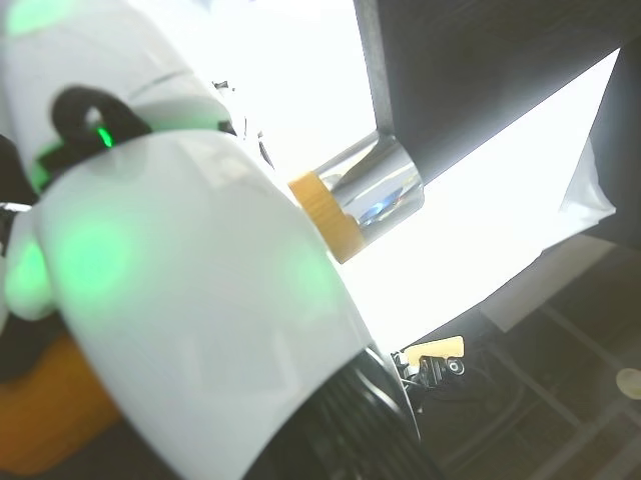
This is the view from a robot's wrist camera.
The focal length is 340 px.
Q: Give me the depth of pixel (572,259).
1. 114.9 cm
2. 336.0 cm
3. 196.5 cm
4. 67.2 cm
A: 3.
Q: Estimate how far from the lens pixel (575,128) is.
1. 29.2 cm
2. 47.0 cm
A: 2.
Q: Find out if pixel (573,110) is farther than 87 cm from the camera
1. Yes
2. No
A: 2.
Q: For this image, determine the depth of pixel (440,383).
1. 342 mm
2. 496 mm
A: 1.
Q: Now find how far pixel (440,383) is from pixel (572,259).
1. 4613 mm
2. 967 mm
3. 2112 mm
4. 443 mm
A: 3.
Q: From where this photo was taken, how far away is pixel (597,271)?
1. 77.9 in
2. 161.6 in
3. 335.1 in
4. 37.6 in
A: 1.
